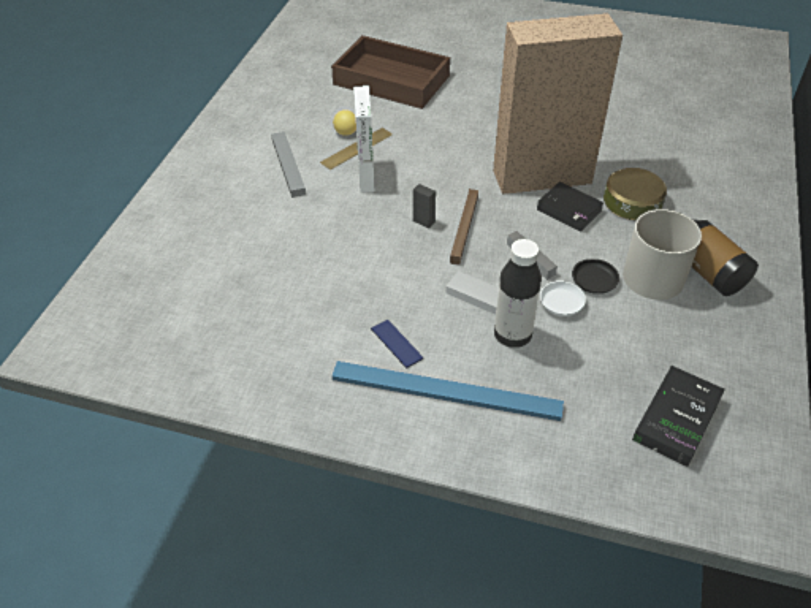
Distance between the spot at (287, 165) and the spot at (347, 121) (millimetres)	125 millimetres
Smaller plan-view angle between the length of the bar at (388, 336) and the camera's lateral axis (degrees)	55°
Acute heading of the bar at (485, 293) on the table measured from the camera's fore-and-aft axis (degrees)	59°
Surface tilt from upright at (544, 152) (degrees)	0°
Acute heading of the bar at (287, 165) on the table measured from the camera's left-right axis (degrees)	72°
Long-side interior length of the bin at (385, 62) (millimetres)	157 millimetres
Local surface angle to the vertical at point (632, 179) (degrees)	90°
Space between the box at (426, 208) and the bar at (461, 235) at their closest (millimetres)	36 millimetres
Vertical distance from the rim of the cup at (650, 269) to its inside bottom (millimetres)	82 millimetres
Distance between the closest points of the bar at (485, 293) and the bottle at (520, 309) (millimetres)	11 millimetres
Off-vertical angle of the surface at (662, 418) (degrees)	90°
